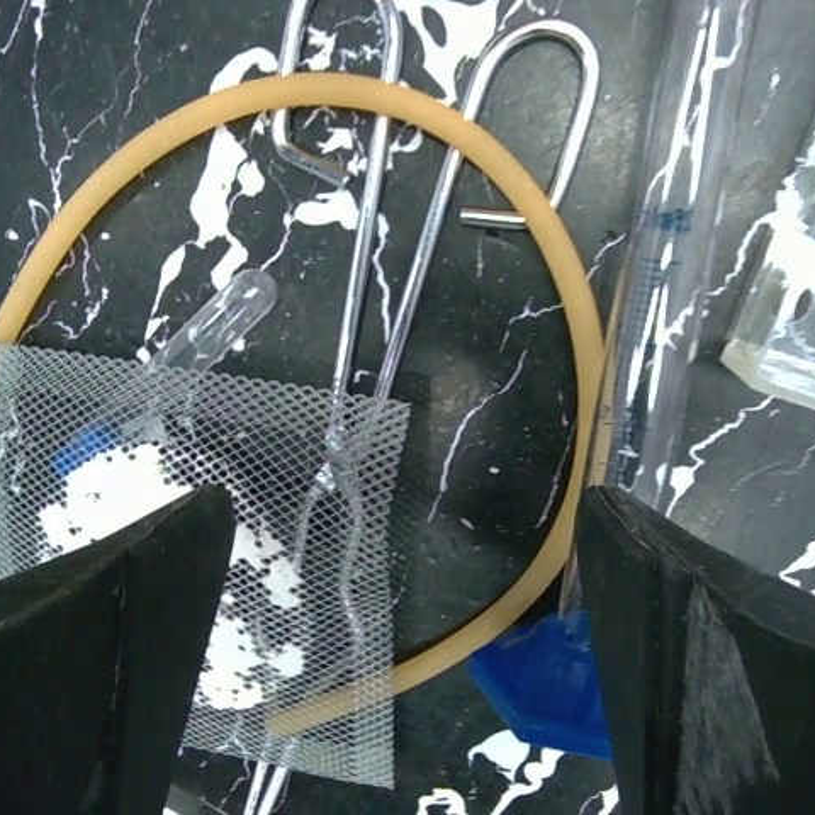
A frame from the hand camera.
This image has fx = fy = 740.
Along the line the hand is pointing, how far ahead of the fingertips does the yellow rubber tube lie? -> 0.090 meters
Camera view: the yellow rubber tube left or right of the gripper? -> left
